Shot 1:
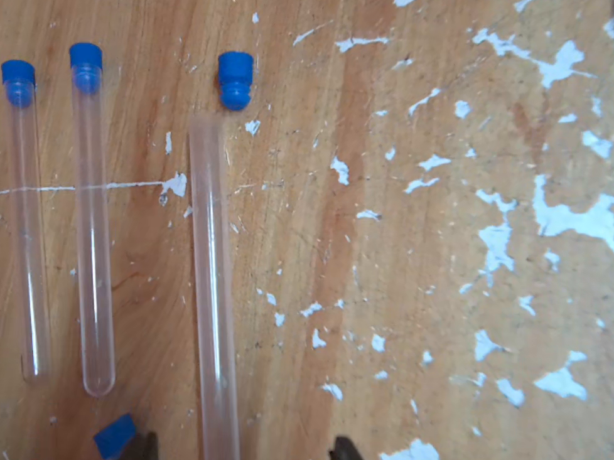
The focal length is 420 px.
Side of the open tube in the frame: left.
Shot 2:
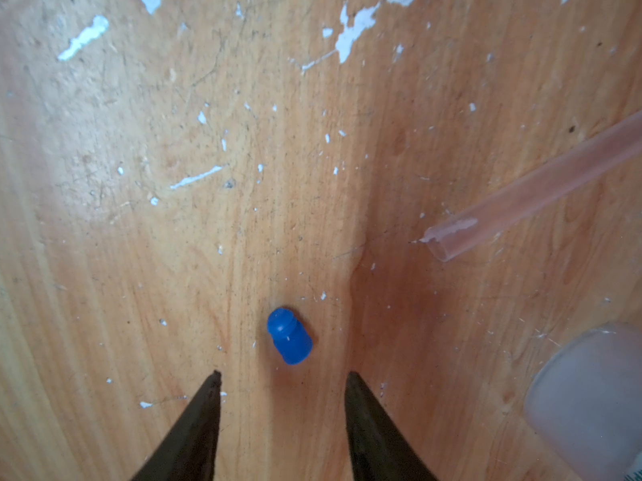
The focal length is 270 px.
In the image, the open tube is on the right.
